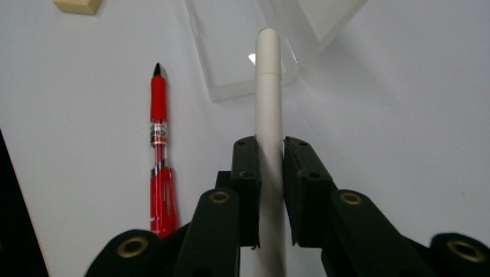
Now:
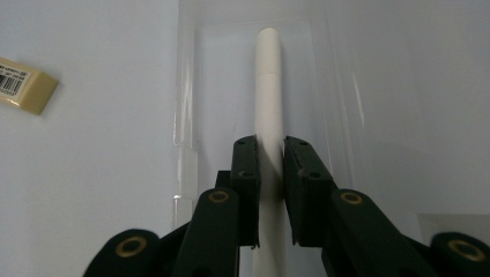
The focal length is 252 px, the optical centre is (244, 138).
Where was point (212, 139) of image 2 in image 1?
[200, 12]
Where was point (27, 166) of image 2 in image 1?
[93, 39]
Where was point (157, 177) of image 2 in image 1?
[174, 31]
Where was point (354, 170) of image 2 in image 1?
[275, 14]
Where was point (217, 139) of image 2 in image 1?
[204, 11]
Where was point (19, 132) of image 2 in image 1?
[83, 24]
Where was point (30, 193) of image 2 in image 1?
[99, 49]
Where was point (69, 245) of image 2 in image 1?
[130, 67]
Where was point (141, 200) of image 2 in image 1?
[167, 41]
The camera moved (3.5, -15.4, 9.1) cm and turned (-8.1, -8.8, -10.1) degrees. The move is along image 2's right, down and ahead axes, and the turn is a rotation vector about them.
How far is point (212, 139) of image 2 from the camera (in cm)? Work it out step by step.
Same point in image 1: (200, 12)
Lens distortion: small
Without the rotation = (200, 12) rotated by (8.1, 8.8, 10.1) degrees = (265, -38)
Disparity in y = -38 − 139 = -177 px
Pixels from centre = -38 − 138 = -176 px
Depth = (focal length × move down − pixels from centre × move ahead) / disparity = (252 × (-15.4) − (-176) × 9.1) / (-177) = (-3880.8 − (-1601.6)) / (-177) = -2279.2 / (-177) = 12.9 cm
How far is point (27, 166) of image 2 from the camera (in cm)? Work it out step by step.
Same point in image 1: (93, 39)
Lens distortion: small
Without the rotation = (93, 39) rotated by (8.1, 8.8, 10.1) degrees = (155, -18)
Disparity in y = -18 − 166 = -184 px
Pixels from centre = -18 − 138 = -156 px
Depth = (focal length × move down − pixels from centre × move ahead) / disparity = (252 × (-15.4) − (-156) × 9.1) / (-184) = (-3880.8 − (-1419.6)) / (-184) = -2461.2 / (-184) = 13.4 cm
